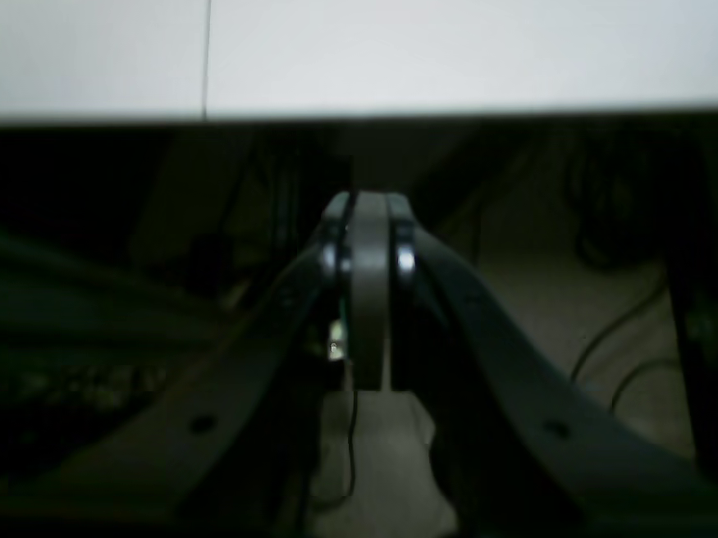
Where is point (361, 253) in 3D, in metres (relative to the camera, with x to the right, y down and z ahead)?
(0.001, -0.003, 0.090)

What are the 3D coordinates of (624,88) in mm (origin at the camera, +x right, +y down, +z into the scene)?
(129, -88, 212)

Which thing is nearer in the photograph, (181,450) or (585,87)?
(181,450)

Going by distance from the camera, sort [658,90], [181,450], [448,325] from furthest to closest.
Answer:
[658,90], [448,325], [181,450]

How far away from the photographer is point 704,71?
21.4cm

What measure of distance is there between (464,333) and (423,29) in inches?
7.85

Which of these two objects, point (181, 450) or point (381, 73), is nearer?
point (181, 450)

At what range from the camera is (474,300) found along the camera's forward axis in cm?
8.0

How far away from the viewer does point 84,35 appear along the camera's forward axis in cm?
22.5

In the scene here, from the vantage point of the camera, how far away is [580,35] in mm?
220

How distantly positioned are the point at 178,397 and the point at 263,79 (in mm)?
190

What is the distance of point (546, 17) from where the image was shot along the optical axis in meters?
0.223

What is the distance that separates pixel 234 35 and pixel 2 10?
4.71 inches

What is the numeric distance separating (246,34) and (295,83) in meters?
0.038

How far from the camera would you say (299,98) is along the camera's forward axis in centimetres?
21.5

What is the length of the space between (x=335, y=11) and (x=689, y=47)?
18.0cm

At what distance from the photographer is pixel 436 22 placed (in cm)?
22.4

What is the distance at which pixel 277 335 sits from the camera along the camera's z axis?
2.93 inches

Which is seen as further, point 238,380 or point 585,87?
point 585,87

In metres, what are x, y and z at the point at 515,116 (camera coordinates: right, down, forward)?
(0.075, -0.073, 0.212)

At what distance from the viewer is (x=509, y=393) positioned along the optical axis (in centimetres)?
6.2

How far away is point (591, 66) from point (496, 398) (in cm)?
21.7

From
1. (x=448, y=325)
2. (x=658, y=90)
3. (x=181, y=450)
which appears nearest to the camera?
(x=181, y=450)
